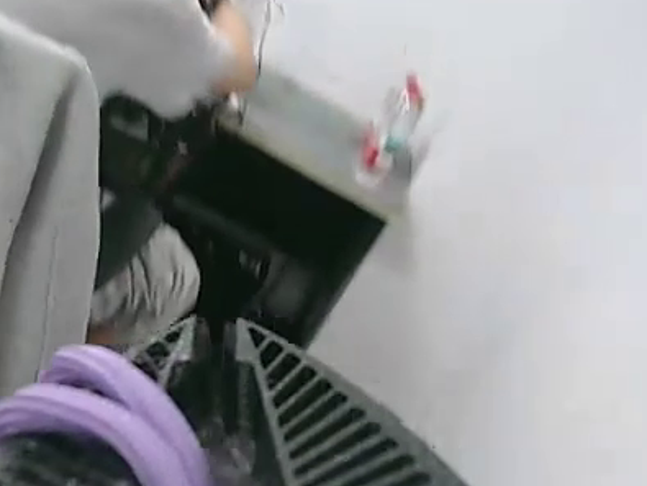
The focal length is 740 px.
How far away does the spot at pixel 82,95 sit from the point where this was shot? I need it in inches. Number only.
24.0
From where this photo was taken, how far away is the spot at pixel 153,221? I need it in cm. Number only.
117.9
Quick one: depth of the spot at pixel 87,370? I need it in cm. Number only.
10.8
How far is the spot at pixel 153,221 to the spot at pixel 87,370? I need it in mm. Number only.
1099
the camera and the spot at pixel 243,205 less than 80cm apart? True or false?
False
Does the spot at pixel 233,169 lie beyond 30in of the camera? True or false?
True
